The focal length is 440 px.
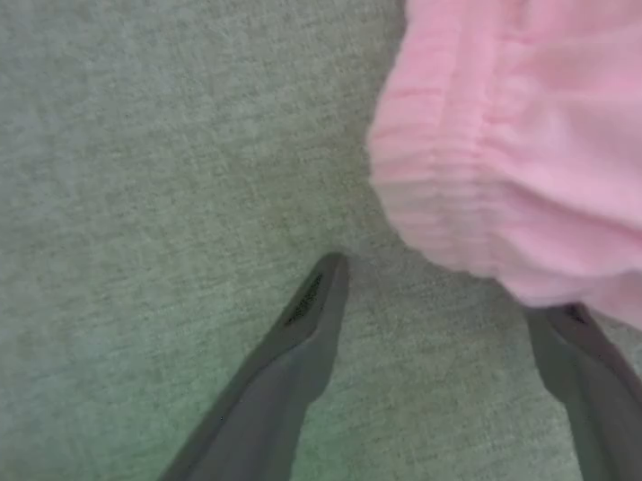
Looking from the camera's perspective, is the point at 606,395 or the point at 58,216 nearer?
the point at 606,395

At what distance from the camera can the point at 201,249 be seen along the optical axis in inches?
3.95

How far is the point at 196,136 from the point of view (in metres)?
0.100

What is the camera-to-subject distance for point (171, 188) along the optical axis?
10.1 centimetres

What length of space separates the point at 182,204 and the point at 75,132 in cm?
2.6

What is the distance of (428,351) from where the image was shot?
0.097 m

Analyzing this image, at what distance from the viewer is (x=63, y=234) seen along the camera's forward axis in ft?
0.338

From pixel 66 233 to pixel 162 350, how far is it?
3.1 cm

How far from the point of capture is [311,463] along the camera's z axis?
0.325ft

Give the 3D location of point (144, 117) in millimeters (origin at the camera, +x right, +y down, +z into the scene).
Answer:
(-36, -26, 101)

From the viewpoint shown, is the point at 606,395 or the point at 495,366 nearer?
the point at 606,395

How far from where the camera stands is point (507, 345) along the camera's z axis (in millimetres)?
95

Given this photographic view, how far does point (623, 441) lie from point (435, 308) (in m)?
0.046

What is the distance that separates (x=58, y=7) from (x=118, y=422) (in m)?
0.088

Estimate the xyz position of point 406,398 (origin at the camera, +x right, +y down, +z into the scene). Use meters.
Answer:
(0.019, 0.035, 0.097)

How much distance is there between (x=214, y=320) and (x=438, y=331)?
0.048m

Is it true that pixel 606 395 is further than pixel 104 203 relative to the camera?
No

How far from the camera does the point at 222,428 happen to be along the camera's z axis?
0.226ft

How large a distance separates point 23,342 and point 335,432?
67mm

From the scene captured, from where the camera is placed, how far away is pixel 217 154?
0.100 meters

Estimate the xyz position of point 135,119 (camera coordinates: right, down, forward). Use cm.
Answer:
(-3.8, -2.5, 10.1)
